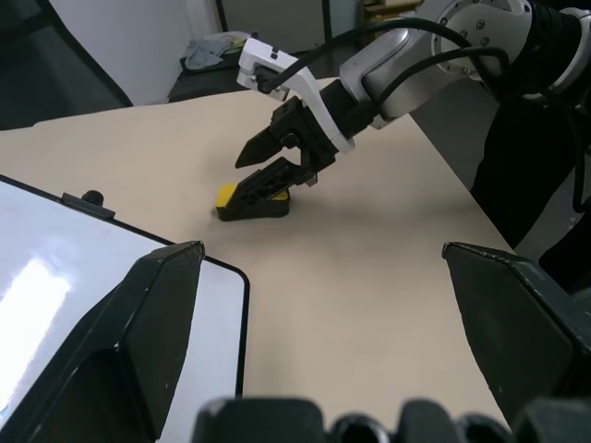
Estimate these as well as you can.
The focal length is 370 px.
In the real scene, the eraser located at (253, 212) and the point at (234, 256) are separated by 0.050 m, point to point.
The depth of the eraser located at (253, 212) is 0.329 m.
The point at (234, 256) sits 0.297 m from the camera.
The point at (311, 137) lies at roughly 0.290 m from the camera.
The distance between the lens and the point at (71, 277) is 0.196 m.
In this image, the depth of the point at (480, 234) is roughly 0.296 m.
